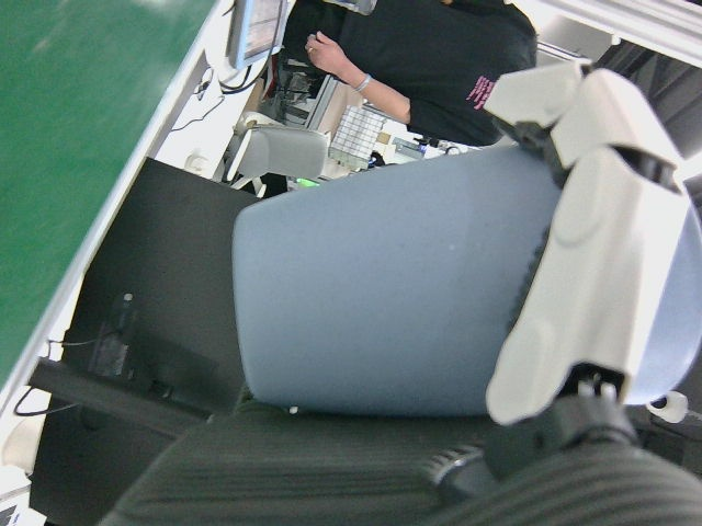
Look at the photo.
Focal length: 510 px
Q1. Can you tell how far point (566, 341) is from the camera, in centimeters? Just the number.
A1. 7.5

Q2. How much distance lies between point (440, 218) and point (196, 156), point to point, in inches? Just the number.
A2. 40.6

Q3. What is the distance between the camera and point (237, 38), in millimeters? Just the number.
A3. 929

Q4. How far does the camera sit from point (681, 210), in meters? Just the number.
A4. 0.079

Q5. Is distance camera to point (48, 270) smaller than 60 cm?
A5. Yes.

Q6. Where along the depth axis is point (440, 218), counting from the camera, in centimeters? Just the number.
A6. 11.5

